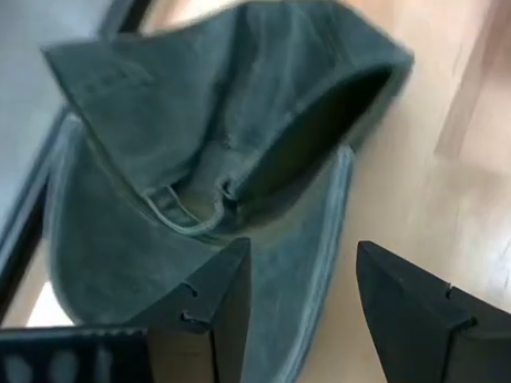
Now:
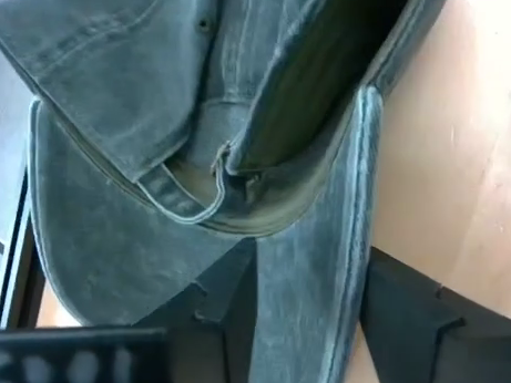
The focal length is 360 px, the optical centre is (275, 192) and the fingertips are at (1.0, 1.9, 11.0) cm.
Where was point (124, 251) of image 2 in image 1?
[123, 255]
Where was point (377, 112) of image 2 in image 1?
[352, 161]
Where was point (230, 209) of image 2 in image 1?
[222, 226]
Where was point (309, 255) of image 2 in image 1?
[291, 259]
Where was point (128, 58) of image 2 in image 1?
[154, 101]
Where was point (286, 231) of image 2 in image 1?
[272, 242]
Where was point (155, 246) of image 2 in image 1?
[151, 253]
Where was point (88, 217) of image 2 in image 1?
[98, 222]
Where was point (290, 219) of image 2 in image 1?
[277, 233]
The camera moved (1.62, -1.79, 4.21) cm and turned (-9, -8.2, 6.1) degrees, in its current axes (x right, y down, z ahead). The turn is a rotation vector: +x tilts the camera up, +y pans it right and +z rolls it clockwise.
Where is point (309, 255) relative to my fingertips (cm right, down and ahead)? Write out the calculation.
Same point in image 1: (291, 259)
Lens distortion: small
With the camera's turn undone = (291, 259) rotated by (9, 8.2, -6.1) degrees = (347, 198)
Parallax in y = 198 - 255 = -57 px
Pixels from centre = 198 - 192 = 6 px
Depth = (focal length * move down - pixels from centre * move ahead) / parallax = (360 * (-1.79) - 6 * 4.21) / (-57) = (-644.4 - 25.26) / (-57) = -669.66 / (-57) = 11.7 cm
Right of the camera = (x - centre x) * depth / focal length = (309 - 275) * 11.7 / 360 = 1.1 cm
Down from the camera = (y - centre y) * depth / focal length = (255 - 192) * 11.7 / 360 = 2.0 cm
From the fingertips = (right, down, depth) - fingertips = (1.1, 2.0, 11.7) - (1.0, 1.9, 11.0) = (0.1, 0.1, 0.7) cm
Would closing now pinch that exact spot? maybe
